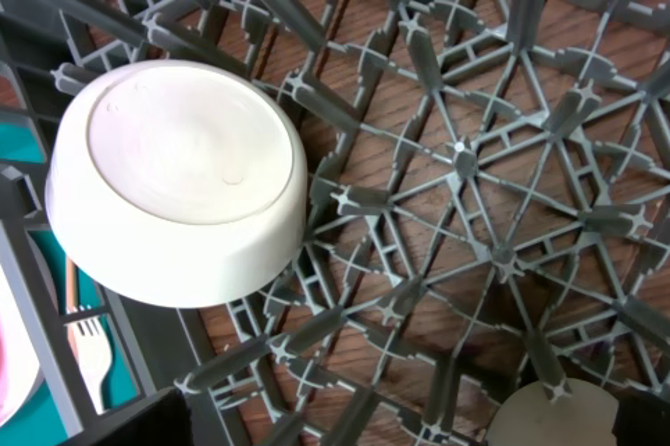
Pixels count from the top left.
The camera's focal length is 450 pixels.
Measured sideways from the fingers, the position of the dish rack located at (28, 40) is 8.9 inches left.
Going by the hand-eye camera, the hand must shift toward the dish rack up.
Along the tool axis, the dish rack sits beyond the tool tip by 8.7 inches.
